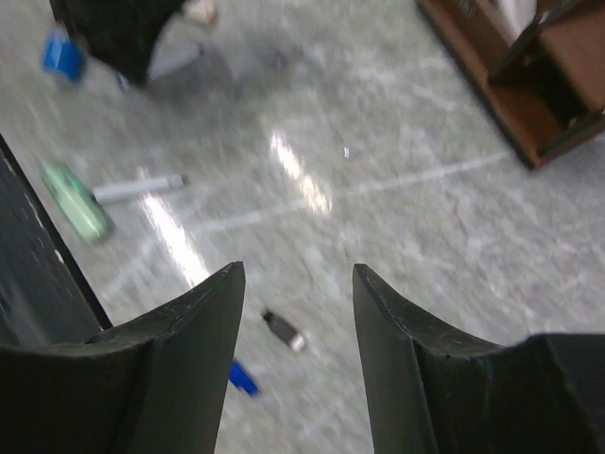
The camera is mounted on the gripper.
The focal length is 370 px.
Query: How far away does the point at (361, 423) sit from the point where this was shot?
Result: 11.7 inches
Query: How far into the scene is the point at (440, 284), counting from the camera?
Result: 12.4 inches
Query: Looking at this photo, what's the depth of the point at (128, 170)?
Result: 13.4 inches
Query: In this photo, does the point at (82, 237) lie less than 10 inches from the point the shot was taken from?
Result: no
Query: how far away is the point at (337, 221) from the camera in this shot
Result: 12.9 inches
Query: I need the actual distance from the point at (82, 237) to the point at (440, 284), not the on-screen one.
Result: 12.3 inches
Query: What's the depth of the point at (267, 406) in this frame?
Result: 11.8 inches
